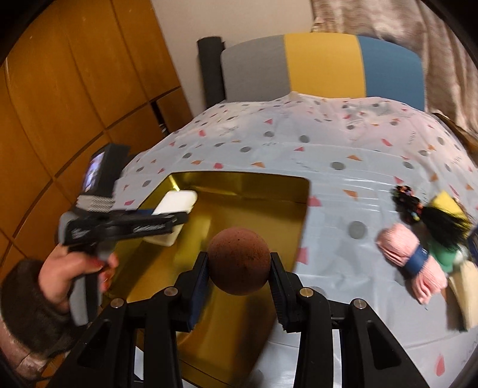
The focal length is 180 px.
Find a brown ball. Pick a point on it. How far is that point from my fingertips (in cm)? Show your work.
Where the fingertips would meet: at (239, 259), depth ≈ 12.9 cm
Brown ball: at (239, 255), depth ≈ 10.4 cm
Forward = object depth − fingertip depth = 10.4 − 12.9 = -2.5 cm
Right of the fingertips ≈ 0.0 cm
Down from the fingertips ≈ -1.0 cm
Straight-line distance = √(forward² + right² + down²) = √((-2.5)² + 0.0² + (-1.0)²) = 2.7 cm
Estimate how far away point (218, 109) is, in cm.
77.7
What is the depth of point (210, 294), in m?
0.218
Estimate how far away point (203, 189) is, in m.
0.360
